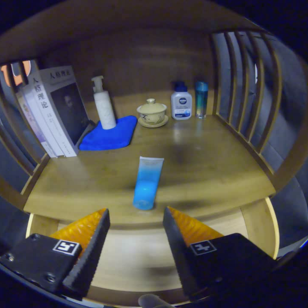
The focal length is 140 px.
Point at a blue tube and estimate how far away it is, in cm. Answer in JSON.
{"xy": [147, 183], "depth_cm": 21.4}
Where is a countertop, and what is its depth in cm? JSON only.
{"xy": [212, 171], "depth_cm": 24.4}
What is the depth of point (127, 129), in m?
0.378
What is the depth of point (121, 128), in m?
0.388
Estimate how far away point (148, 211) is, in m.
0.203
